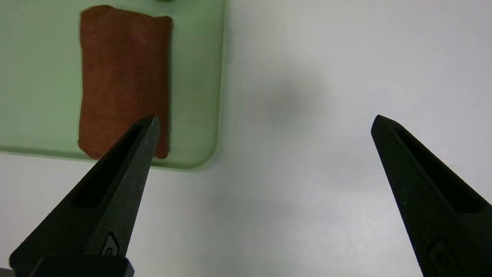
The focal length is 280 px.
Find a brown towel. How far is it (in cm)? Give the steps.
Location: (124, 36)
Edge pixels: (82, 81), (167, 84)
Apparent span = sqrt((167 - 82)**2 + (84 - 81)**2) = 85 px
Real span ~ 7.3 cm
Depth = focal length * real span / apparent span = 280 * 7.3 / 85 = 24.0 cm
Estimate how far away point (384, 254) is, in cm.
25.1
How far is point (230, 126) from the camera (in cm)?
27.7
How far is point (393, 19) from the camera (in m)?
0.256
